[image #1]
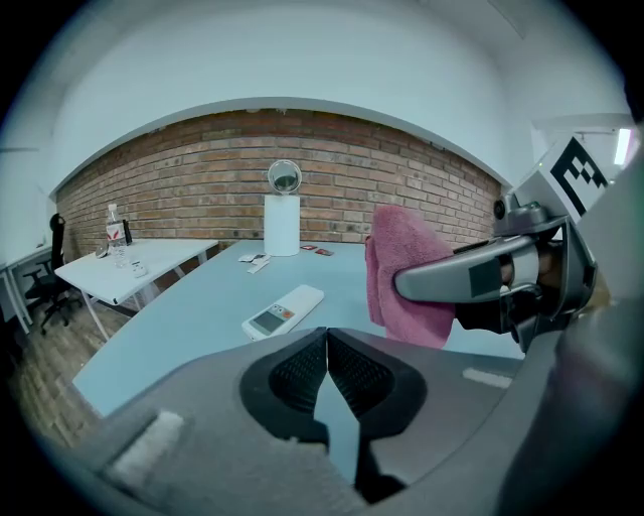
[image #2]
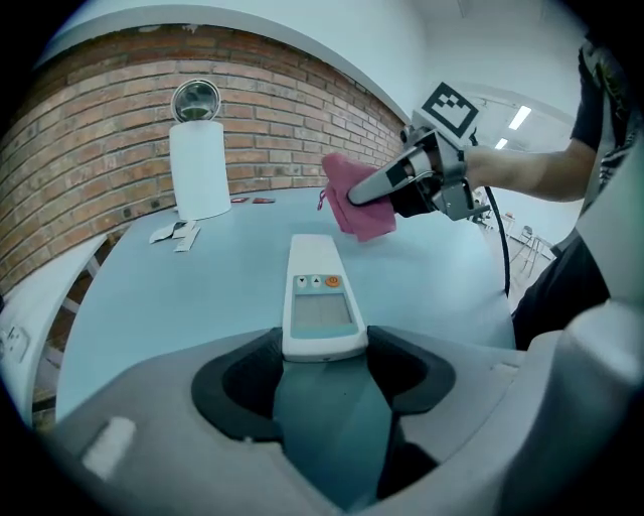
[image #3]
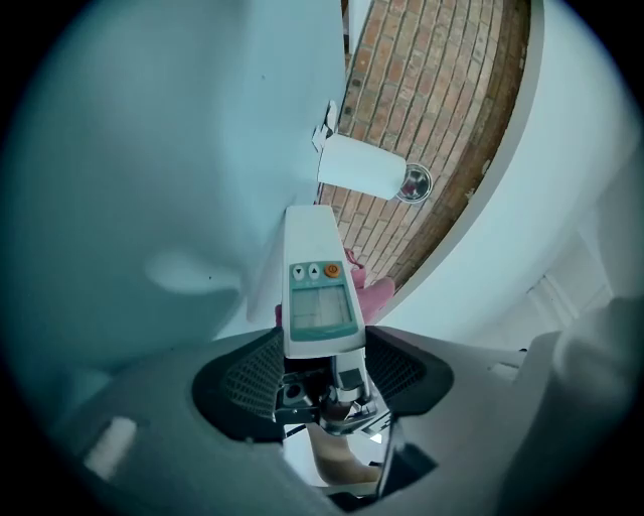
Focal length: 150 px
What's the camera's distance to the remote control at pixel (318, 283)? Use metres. 0.099
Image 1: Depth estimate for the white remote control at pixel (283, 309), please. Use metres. 0.239
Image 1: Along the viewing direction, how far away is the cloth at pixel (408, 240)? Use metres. 0.117
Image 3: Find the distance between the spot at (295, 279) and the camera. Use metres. 0.099
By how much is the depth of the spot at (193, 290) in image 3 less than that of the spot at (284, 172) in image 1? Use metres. 0.490
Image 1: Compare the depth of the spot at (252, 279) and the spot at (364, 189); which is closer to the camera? spot at (252, 279)
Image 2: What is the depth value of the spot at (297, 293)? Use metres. 0.116
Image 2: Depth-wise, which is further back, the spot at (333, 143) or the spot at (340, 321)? spot at (333, 143)
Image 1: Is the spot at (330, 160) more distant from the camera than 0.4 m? Yes.
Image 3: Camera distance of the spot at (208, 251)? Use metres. 0.069
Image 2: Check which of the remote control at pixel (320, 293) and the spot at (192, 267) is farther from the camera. spot at (192, 267)
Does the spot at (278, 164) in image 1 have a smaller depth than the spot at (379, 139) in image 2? Yes.
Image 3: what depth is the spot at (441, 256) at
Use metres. 0.657
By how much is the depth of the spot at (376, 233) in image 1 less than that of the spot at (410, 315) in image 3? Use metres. 0.867
